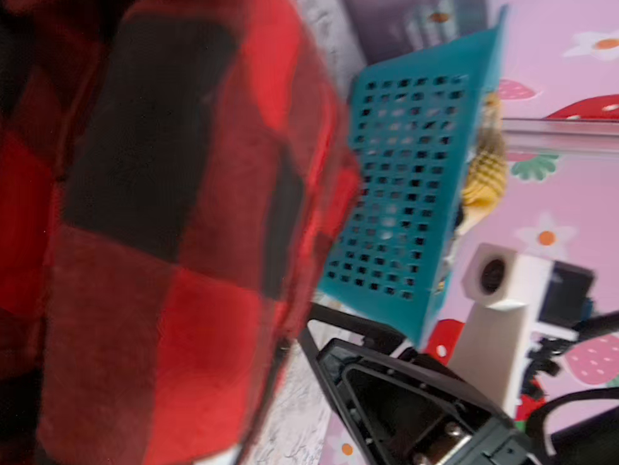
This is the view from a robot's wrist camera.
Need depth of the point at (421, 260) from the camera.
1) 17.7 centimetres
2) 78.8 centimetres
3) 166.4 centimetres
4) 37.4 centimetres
4

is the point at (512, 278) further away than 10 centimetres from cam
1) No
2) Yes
2

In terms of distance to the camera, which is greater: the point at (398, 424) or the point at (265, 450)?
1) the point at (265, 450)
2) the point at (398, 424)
1

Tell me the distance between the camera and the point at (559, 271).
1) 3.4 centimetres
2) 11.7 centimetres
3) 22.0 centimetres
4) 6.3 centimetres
3

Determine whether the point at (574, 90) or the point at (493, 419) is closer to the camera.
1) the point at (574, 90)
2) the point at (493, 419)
2

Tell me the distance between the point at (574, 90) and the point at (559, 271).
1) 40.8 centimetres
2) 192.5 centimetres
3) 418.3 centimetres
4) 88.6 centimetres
1

